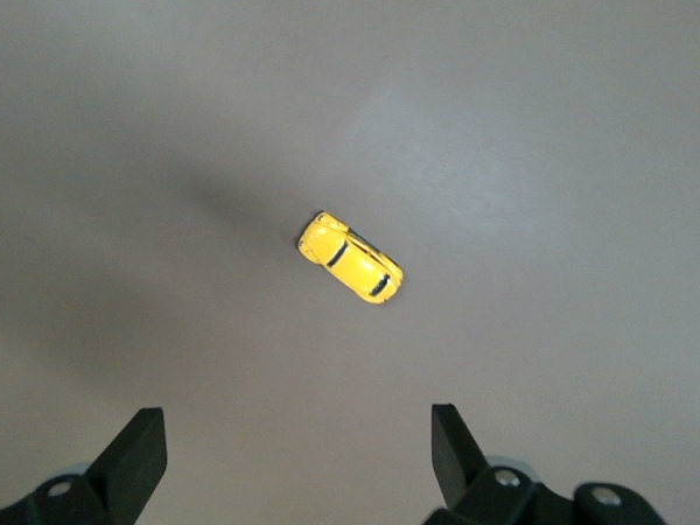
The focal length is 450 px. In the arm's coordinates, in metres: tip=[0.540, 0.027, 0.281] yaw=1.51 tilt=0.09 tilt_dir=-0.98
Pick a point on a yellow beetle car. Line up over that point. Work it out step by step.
Yellow beetle car: at (328, 242)
Spot straight below the gripper: (334, 266)
Error right in the image: about -0.006 m
Error up in the image: about 0.023 m
Image right, in the arm's axes = (cos(yaw), sin(yaw)) = (cos(1.51), sin(1.51)) = (0.061, 0.998)
Image up, in the arm's axes = (-sin(yaw), cos(yaw)) = (-0.998, 0.061)
Move = error right * image right + error up * image up = -0.006 * (0.061, 0.998) + 0.023 * (-0.998, 0.061) = (-0.023, -0.005) m
Target = tip + move = (0.540, 0.027) + (-0.023, -0.005) = (0.517, 0.022) m
Length of the move = sqrt((-0.023)^2 + (-0.005)^2) = 0.024 m
Already lined up (within 0.02 m)? 0.024 >= 0.02, so no
